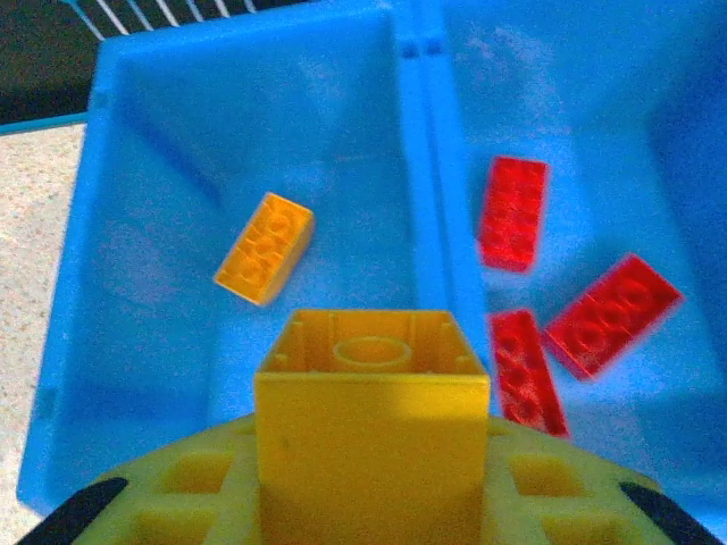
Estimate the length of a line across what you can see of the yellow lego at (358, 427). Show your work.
Real span: about 3.0 cm
Endpoints: (255, 427), (489, 427)
Apparent span = 489 - 255 = 234 px
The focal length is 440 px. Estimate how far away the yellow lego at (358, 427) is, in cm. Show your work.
Depth = focal length * real span / apparent span = 440 * 3.0 / 234 = 5.6 cm
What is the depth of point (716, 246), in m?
0.222
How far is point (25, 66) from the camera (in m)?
0.326
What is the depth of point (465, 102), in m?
0.248
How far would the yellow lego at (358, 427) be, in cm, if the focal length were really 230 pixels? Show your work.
Depth = focal length * real span / apparent span = 230 * 3.0 / 234 = 2.9 cm
